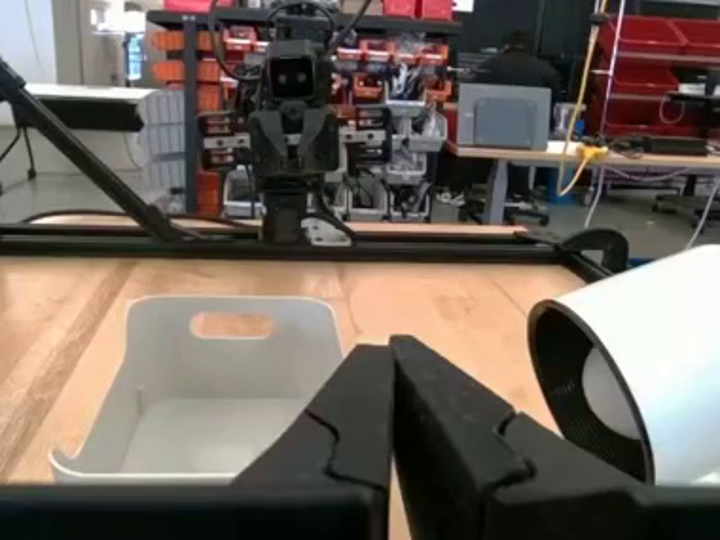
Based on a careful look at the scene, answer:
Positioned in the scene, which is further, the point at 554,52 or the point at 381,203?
the point at 554,52

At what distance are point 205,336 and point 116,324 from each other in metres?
0.167

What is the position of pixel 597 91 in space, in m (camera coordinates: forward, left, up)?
(4.127, -1.580, 1.189)

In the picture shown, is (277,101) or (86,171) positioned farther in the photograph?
(86,171)

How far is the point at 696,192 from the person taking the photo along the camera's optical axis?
13.559ft

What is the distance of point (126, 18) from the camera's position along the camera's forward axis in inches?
157.57

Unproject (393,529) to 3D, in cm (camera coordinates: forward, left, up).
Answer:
(34.3, -1.8, -14.3)

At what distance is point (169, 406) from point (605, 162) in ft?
7.384

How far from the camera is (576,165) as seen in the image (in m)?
2.360

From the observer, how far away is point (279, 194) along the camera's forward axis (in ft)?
2.418

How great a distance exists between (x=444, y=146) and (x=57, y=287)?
6.244 ft

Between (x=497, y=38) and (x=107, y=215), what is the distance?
375.5 centimetres

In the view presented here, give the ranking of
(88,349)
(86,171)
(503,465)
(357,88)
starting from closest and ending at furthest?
(503,465), (88,349), (86,171), (357,88)

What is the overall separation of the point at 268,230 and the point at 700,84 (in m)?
4.211

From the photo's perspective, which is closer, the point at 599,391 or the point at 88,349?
the point at 599,391

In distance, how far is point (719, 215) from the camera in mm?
3508

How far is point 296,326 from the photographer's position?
1.411 feet

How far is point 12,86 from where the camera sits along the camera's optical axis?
2.115 ft

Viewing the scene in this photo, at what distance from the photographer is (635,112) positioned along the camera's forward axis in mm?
4140

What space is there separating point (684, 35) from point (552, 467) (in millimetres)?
4811

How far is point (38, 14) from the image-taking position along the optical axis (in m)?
3.887

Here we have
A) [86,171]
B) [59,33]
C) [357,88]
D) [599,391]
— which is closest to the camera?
[599,391]

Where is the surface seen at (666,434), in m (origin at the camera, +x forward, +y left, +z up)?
(0.271, -0.131, -0.071)
